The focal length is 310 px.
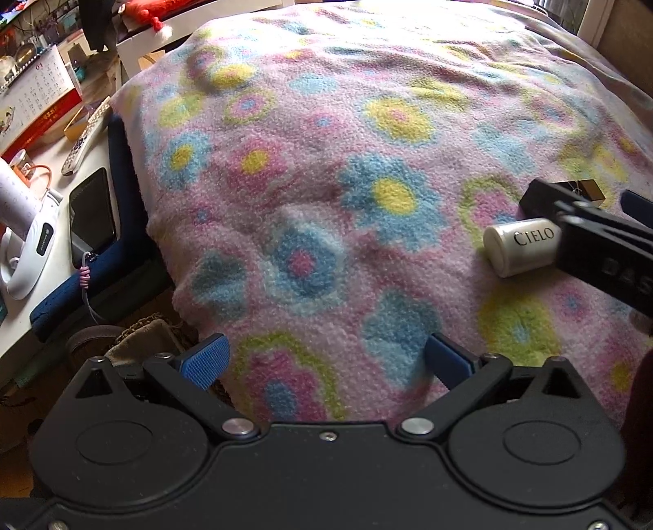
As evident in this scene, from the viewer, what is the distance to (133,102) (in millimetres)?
315

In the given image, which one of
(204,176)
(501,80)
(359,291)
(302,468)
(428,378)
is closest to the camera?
(302,468)

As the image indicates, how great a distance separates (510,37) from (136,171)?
58.8 cm

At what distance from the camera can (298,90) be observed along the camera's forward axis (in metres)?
0.23

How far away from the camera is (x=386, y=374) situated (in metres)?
0.14

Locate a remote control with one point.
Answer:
[83, 140]

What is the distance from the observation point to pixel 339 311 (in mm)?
157

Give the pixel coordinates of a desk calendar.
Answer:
(34,93)

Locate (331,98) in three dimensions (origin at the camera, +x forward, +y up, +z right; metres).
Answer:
(0.224, 0.138, 0.002)

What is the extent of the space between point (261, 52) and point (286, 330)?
32.7 cm

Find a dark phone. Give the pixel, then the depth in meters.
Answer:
(92, 213), 0.304 meters

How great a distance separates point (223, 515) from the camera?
0.04 metres

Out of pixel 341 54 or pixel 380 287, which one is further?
pixel 341 54

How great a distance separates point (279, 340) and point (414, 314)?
72 millimetres

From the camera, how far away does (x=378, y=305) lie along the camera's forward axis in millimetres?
155

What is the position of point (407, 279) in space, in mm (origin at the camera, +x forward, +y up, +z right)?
(157, -7, 41)

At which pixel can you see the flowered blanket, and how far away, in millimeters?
(310, 171), 187 millimeters

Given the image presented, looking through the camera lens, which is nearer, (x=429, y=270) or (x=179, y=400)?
(x=179, y=400)

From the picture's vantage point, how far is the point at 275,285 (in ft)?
0.56

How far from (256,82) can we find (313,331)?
23.7 centimetres

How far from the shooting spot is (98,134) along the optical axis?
380 mm
